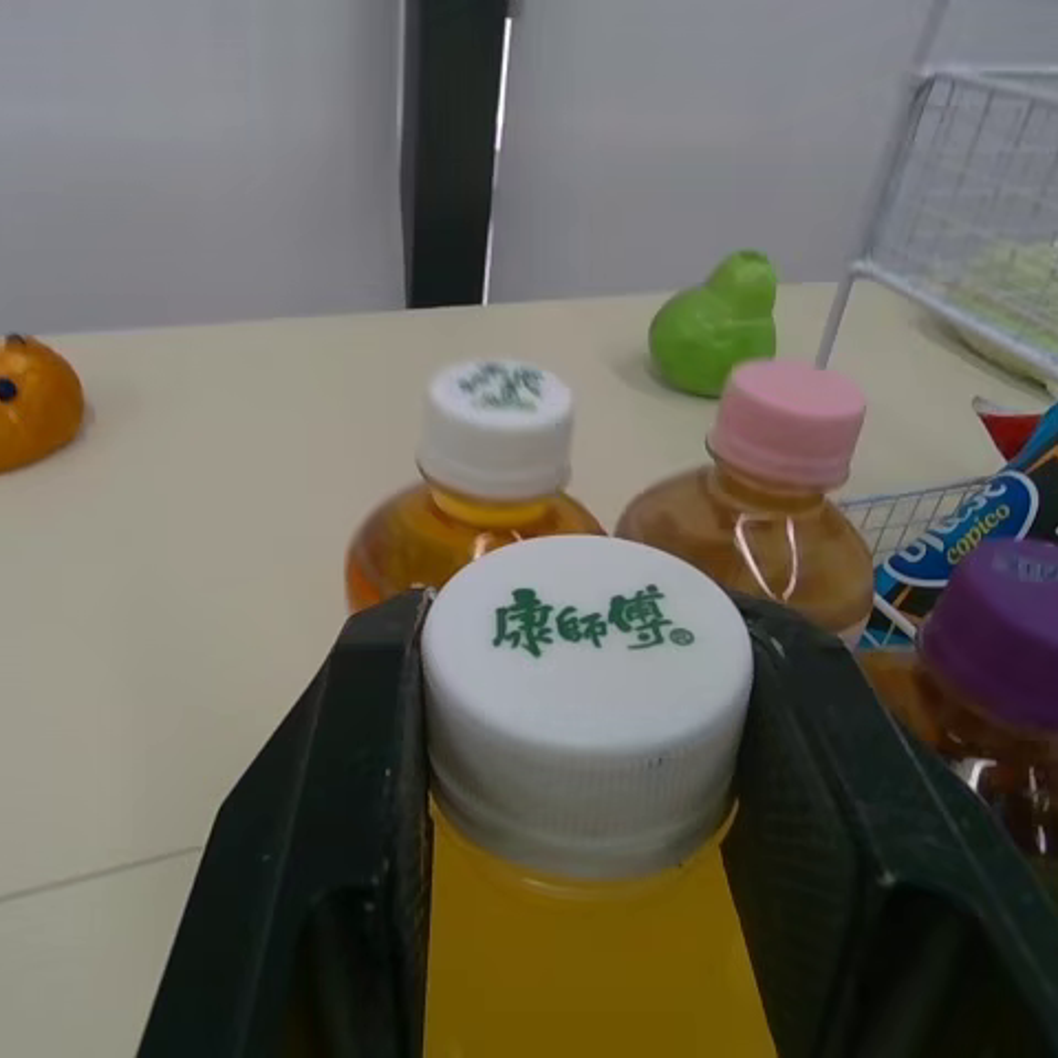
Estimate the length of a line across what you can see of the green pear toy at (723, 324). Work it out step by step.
Actual size ≈ 8.0 cm
Edge pixels: (656, 371), (774, 289)
Size in the image = √((774 − 656)² + (371 − 289)²) = 144 px
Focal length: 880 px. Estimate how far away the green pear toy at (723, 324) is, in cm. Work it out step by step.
Distance = focal length × actual size / size in the image = 880 × 8.0 / 144 = 48.9 cm
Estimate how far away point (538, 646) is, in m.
0.081
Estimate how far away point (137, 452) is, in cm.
43.1
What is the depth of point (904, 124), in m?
0.236
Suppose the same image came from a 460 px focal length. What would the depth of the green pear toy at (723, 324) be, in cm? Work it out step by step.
Distance = focal length × actual size / size in the image = 460 × 8.0 / 144 = 25.6 cm
